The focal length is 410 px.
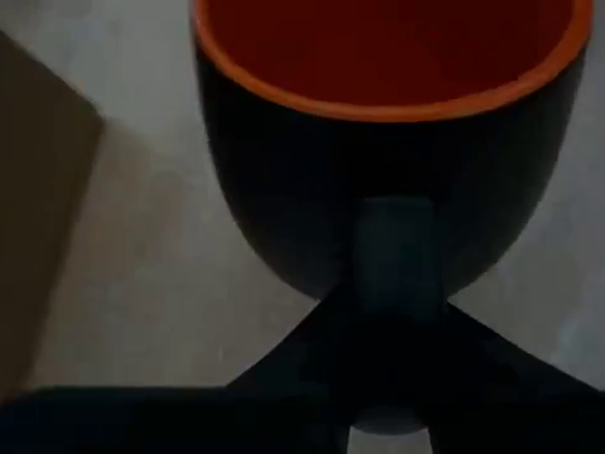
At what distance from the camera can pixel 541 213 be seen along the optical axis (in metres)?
0.169

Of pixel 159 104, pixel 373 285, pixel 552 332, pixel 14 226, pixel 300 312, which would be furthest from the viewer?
pixel 159 104

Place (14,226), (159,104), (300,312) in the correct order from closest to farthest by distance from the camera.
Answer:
(300,312), (14,226), (159,104)

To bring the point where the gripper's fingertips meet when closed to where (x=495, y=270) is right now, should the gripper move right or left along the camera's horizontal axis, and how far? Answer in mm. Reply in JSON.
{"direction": "right", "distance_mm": 62}

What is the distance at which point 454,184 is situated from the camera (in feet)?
0.233

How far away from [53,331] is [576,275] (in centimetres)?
25.6

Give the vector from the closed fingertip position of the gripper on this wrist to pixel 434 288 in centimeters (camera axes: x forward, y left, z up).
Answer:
(-4.6, 0.0, 1.1)

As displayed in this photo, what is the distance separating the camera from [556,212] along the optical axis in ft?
0.548

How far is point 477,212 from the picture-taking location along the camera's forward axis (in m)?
0.077

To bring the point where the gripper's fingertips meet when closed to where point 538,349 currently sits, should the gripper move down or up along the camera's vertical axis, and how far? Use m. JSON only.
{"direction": "down", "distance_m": 0.028}

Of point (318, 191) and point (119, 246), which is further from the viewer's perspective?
point (119, 246)

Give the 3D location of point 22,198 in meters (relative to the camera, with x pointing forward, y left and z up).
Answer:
(0.227, 0.147, 0.015)

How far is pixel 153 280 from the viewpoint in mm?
219

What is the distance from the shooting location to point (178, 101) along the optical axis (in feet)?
0.866

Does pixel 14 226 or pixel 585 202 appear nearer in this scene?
pixel 585 202

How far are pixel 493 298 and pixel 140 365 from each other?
0.167 metres

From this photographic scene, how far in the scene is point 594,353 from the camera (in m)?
0.144

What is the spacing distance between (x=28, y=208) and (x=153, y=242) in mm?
69

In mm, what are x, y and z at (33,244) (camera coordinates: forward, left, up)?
(233, 145, -9)

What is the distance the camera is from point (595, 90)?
0.595 feet

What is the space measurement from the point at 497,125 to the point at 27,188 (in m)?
0.244

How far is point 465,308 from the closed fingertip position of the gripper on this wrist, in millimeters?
76

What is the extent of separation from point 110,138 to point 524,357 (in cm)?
27.1

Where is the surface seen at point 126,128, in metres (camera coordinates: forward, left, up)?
(0.269, 0.111, 0.063)

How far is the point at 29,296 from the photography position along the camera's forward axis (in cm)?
22.7

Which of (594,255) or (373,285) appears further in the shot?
(594,255)

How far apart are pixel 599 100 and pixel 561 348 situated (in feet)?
0.388
